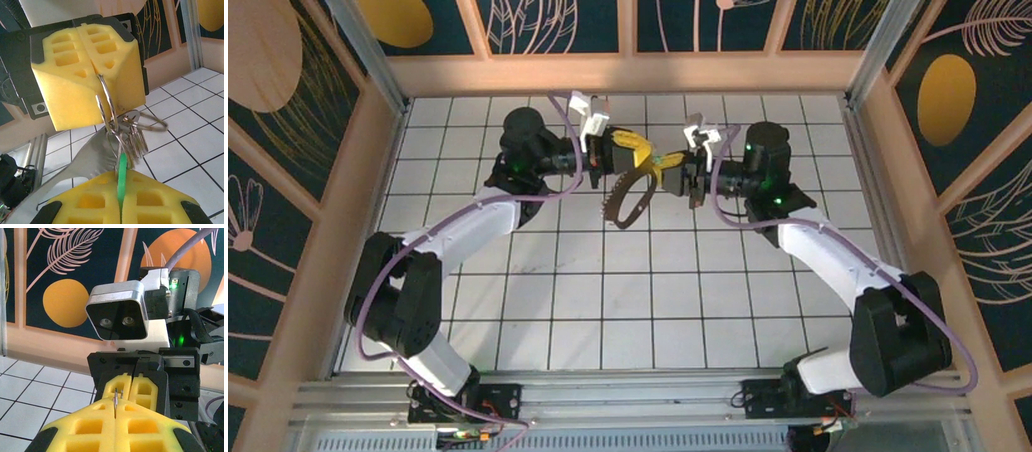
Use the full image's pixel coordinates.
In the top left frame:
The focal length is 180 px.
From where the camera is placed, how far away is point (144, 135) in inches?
21.45

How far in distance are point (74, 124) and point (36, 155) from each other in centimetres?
66.5

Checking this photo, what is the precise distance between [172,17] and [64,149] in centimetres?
63.7

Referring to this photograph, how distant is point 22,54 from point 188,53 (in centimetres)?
79.1

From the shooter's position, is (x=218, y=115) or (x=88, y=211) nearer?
(x=88, y=211)

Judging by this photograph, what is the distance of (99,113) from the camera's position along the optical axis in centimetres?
7.3

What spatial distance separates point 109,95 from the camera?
0.069 metres

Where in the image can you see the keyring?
[104, 100]

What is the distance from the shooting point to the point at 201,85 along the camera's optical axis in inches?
25.40

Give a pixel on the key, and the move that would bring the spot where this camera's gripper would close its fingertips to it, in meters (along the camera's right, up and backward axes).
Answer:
(123, 170), offset (0.000, 0.011, 0.018)

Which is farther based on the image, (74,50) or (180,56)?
(180,56)

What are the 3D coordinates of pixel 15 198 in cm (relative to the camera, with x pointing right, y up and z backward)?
(-24.9, -22.4, -47.6)

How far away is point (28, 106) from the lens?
0.474 ft

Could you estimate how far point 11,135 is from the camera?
2.508 feet

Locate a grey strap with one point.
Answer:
(84, 156)

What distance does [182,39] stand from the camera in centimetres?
74.9

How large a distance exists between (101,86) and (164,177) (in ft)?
1.280

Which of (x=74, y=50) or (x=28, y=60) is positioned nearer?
(x=74, y=50)

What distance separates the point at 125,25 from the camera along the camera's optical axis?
0.145 m

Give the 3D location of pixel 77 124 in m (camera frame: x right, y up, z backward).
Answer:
(-0.015, -0.006, -0.081)
